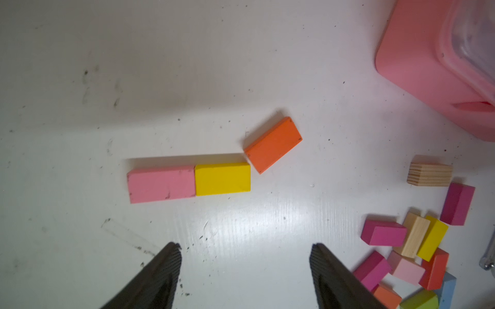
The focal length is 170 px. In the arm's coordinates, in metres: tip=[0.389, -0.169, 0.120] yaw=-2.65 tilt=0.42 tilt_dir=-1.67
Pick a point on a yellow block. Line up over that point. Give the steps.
Yellow block: at (225, 178)
Where the gripper would land: (225, 194)
Error right in the picture ≈ 0.001 m
Error up in the picture ≈ 0.017 m
Picture right, in the arm's axes = (cos(yaw), sin(yaw)) = (cos(-2.65), sin(-2.65)) = (-0.882, -0.472)
Picture up, in the arm's axes = (-sin(yaw), cos(yaw)) = (0.472, -0.882)
Move = error right · picture right + error up · picture up = 0.001 · (-0.882, -0.472) + 0.017 · (0.472, -0.882) = (0.007, -0.015) m
New position = tip + move = (0.389, -0.169) + (0.007, -0.015) = (0.396, -0.184) m
Length of the move = √(0.007² + (-0.015)²) = 0.017 m
Lined up before the move (within 0.02 m)? 0.017 < 0.02, so yes
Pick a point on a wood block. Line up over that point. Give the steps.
Wood block: at (275, 143)
Where the gripper would land: (225, 194)
Error right in the picture ≈ 0.054 m
Error up in the picture ≈ 0.050 m
Picture right, in the arm's axes = (cos(yaw), sin(yaw)) = (cos(-2.65), sin(-2.65)) = (-0.882, -0.472)
Picture up, in the arm's axes = (-sin(yaw), cos(yaw)) = (0.472, -0.882)
Move = error right · picture right + error up · picture up = 0.054 · (-0.882, -0.472) + 0.050 · (0.472, -0.882) = (-0.024, -0.070) m
New position = tip + move = (0.389, -0.169) + (-0.024, -0.070) = (0.365, -0.239) m
Length of the move = √((-0.024)² + (-0.070)²) = 0.074 m
Lined up before the move (within 0.02 m)? 0.074 ≥ 0.02, so no
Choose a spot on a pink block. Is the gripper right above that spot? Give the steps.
Pink block: at (153, 185)
Where the gripper would land: (225, 194)
Error right in the picture ≈ -0.069 m
Error up in the picture ≈ 0.014 m
Picture right, in the arm's axes = (cos(yaw), sin(yaw)) = (cos(-2.65), sin(-2.65)) = (-0.882, -0.472)
Picture up, in the arm's axes = (-sin(yaw), cos(yaw)) = (0.472, -0.882)
Move = error right · picture right + error up · picture up = -0.069 · (-0.882, -0.472) + 0.014 · (0.472, -0.882) = (0.067, 0.020) m
New position = tip + move = (0.389, -0.169) + (0.067, 0.020) = (0.456, -0.149) m
Length of the move = √(0.067² + 0.020²) = 0.070 m
Lined up (within 0.02 m)? 0.070 ≥ 0.02, so no
